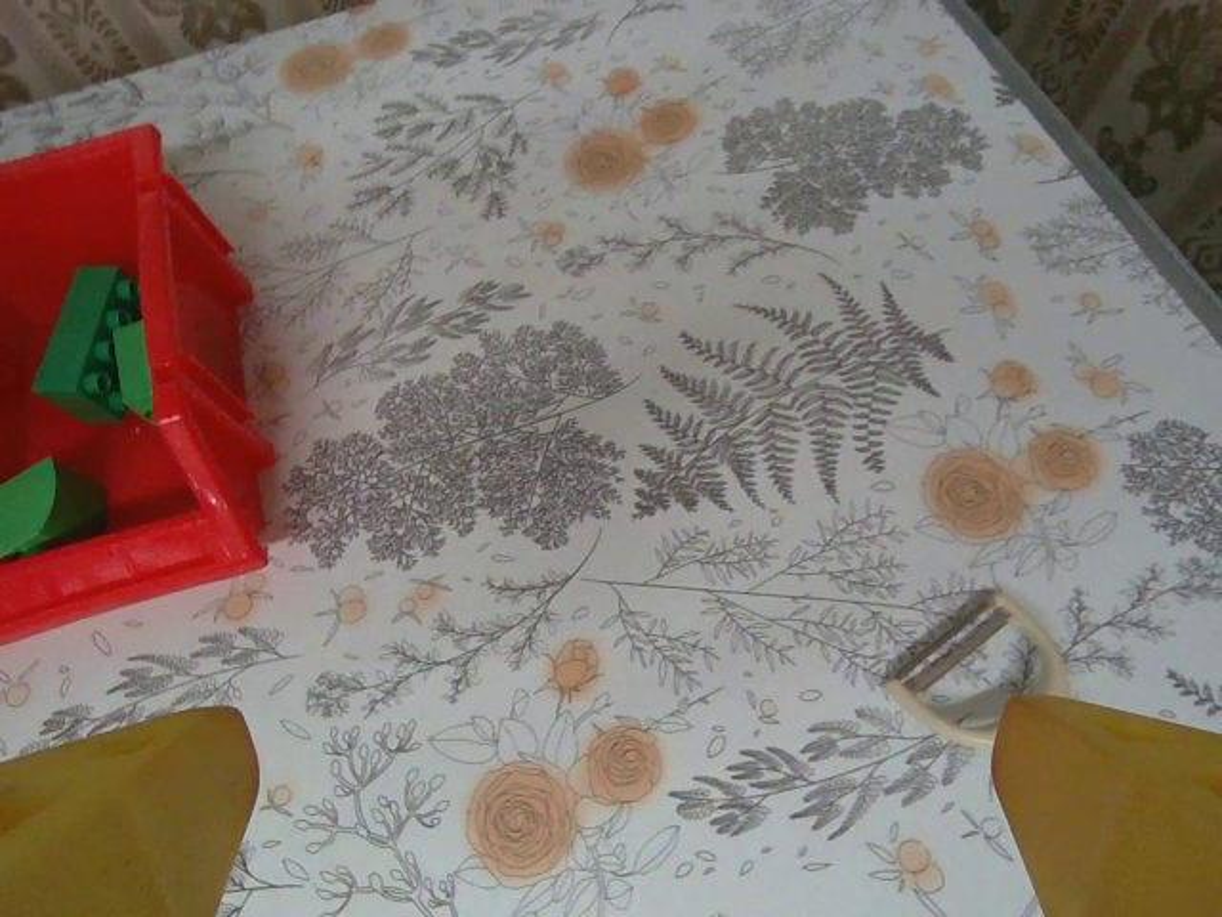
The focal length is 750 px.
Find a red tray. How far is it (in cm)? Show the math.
Position in the image: (100, 201)
Edges: (136, 128), (136, 600)
Size in the image = 600 − 128 = 472 px
Actual size ≈ 18.7 cm
Distance = focal length × actual size ÷ size in the image = 750 × 18.7 ÷ 472 = 29.7 cm
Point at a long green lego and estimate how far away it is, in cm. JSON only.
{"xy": [128, 339], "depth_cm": 31.2}
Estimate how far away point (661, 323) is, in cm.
34.2
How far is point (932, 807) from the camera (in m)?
0.259
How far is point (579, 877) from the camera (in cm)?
25.7
